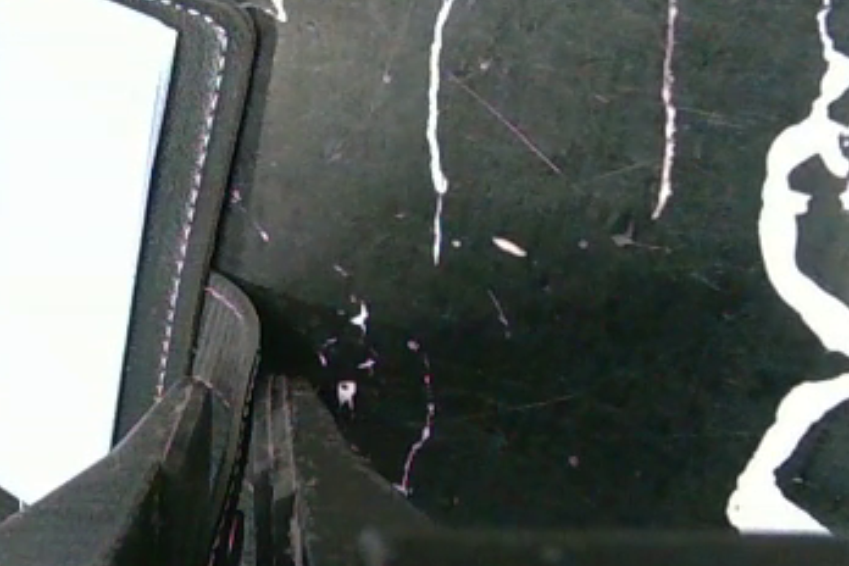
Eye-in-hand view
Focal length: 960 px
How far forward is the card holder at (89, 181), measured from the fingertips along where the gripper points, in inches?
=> 1.0 inches
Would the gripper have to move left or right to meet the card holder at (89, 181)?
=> left
